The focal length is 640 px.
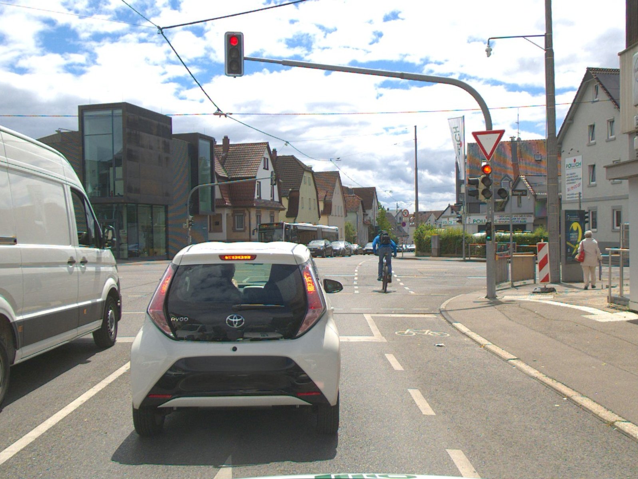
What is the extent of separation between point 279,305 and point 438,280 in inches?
789

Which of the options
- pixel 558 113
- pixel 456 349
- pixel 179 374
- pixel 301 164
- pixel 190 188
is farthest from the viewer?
pixel 301 164

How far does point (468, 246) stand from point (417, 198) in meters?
12.2

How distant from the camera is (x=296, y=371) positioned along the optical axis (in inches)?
187

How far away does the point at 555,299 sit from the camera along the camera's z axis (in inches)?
575

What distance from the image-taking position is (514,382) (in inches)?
280

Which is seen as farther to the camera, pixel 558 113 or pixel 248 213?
pixel 248 213

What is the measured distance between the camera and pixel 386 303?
15405 millimetres

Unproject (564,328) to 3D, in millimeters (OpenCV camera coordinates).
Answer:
(3913, 1351, 10204)

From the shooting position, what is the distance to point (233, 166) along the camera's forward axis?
2524 inches

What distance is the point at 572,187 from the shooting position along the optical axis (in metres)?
48.4

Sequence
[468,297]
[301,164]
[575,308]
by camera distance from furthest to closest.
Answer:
[301,164], [468,297], [575,308]

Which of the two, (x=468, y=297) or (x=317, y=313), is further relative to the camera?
(x=468, y=297)

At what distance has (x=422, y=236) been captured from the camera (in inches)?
2039

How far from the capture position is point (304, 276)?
198 inches

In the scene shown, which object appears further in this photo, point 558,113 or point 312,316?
point 558,113

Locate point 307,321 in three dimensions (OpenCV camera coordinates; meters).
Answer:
(-0.09, 0.58, 4.80)

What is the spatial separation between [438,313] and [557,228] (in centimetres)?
1142

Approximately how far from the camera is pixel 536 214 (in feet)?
178

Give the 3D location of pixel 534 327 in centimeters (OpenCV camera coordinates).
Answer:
(356, 138, 1057)

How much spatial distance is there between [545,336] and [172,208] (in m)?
41.5

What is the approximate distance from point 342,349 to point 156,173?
42.1m

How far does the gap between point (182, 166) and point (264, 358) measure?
46626mm
